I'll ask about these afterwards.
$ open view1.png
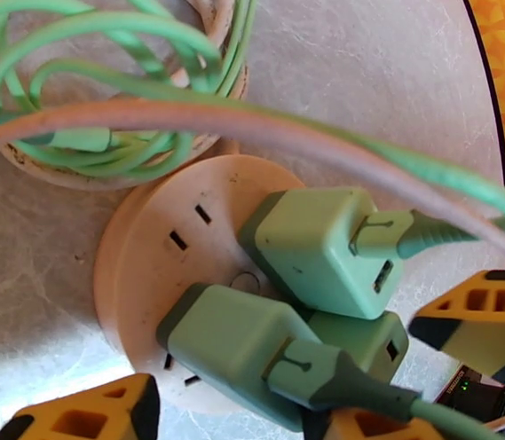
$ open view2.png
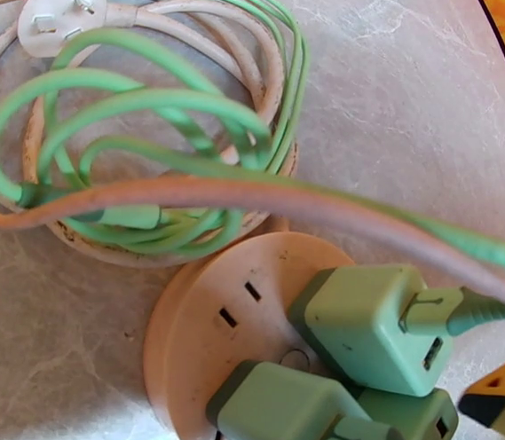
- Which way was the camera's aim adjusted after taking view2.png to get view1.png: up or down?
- down
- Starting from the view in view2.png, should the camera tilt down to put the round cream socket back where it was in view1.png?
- yes
